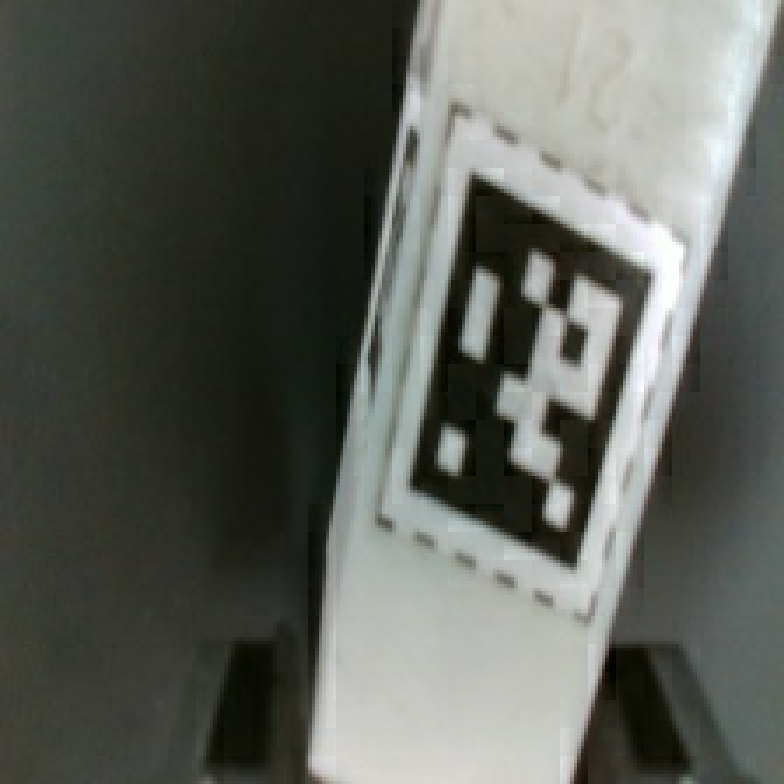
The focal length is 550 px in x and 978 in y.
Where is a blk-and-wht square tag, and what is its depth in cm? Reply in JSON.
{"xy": [544, 306], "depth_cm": 6.3}
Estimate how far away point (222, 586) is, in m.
0.09
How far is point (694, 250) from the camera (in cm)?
6.3
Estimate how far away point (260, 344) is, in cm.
8.7
